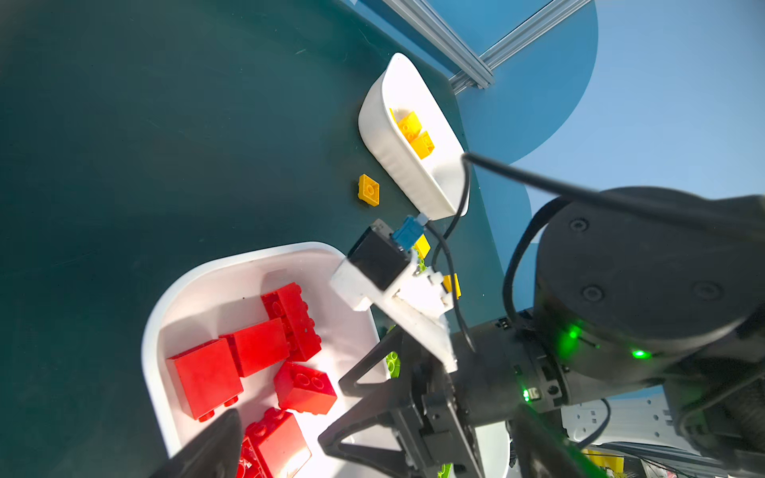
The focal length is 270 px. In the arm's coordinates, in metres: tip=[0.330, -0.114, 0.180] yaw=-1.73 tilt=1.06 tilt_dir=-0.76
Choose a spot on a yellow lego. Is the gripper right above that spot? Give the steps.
Yellow lego: pixel (367, 185)
Going straight down, the gripper lands at: (232, 388)
Offset right in the image ≈ 0.143 m
Offset up in the image ≈ 0.227 m
Image right, in the arm's axes = (cos(yaw), sin(yaw)) = (cos(-1.73), sin(-1.73)) = (-0.159, -0.987)
Image up, in the arm's axes = (-sin(yaw), cos(yaw)) = (0.987, -0.159)
Move = offset right · image right + offset up · image up = 0.143 · (-0.159, -0.987) + 0.227 · (0.987, -0.159) = (0.201, -0.177) m
Goal = tip + move = (0.330, -0.114) + (0.201, -0.177) = (0.531, -0.291) m
Length of the move = √(0.201² + (-0.177)²) = 0.268 m
Lined up (within 0.02 m)? 0.268 ≥ 0.02, so no
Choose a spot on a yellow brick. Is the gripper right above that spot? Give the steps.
Yellow brick: pixel (410, 126)
Going straight down, the gripper lands at: (232, 388)
Offset right in the image ≈ 0.222 m
Offset up in the image ≈ 0.363 m
Image right, in the arm's axes = (cos(yaw), sin(yaw)) = (cos(-1.73), sin(-1.73)) = (-0.159, -0.987)
Image up, in the arm's axes = (-sin(yaw), cos(yaw)) = (0.987, -0.159)
Move = offset right · image right + offset up · image up = 0.222 · (-0.159, -0.987) + 0.363 · (0.987, -0.159) = (0.323, -0.277) m
Goal = tip + move = (0.330, -0.114) + (0.323, -0.277) = (0.653, -0.391) m
Length of the move = √(0.323² + (-0.277)²) = 0.426 m
Lined up (within 0.02 m)? 0.426 ≥ 0.02, so no
